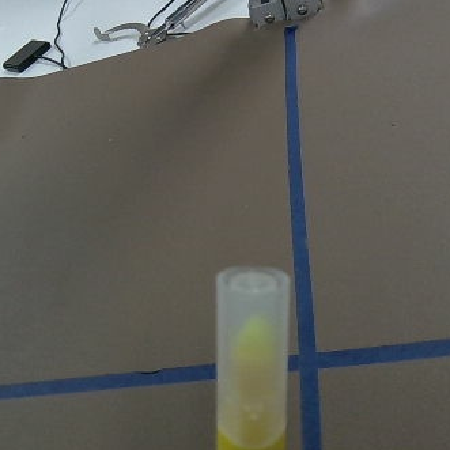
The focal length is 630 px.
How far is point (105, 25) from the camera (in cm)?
102.4
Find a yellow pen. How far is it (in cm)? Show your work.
Position in the image: (252, 294)
Edge pixels: (218, 383), (286, 383)
Apparent size = 286 - 218 = 68 px
Real size ~ 1.5 cm
Distance from the camera = focal length * real size / apparent size = 630 * 1.5 / 68 = 13.9 cm
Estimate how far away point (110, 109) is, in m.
0.620
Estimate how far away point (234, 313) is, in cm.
13.4
